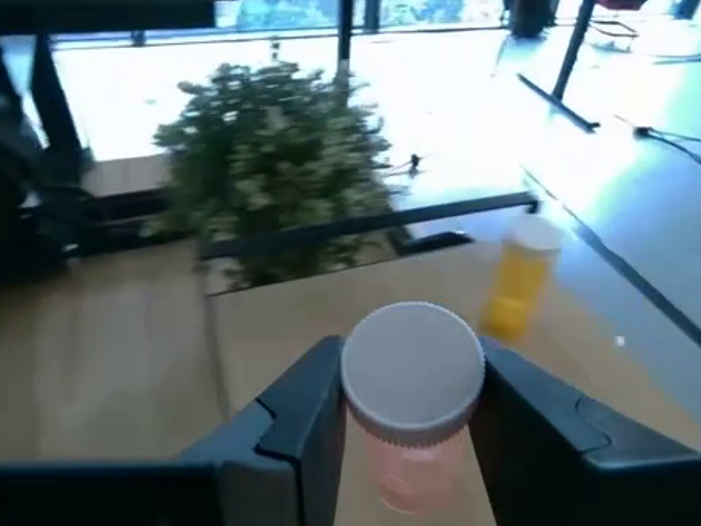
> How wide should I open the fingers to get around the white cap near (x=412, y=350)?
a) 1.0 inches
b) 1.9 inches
a
